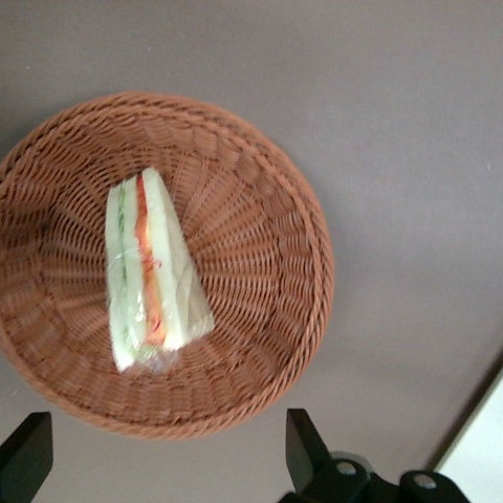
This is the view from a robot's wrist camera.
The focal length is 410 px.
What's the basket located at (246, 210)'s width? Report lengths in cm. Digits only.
28.7
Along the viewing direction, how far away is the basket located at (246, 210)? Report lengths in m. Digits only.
0.350
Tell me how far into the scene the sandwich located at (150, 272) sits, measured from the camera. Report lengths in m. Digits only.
0.278
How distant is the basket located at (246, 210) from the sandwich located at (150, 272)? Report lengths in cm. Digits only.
11.2
